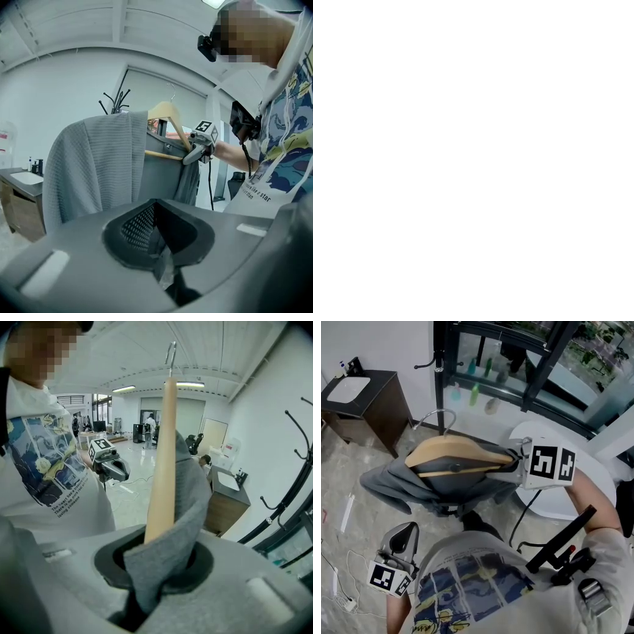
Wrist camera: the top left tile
Could you check which is nearer to the camera, the spot at pixel 173,111 or the spot at pixel 166,74? The spot at pixel 173,111
How far away does the spot at pixel 172,114 sit from the point where this was shot, in millimeters? Roughly is fine. ~251 millimeters
distance from camera to the spot at pixel 151,103, in millimeters? Roughly is fine. ~1231 millimeters
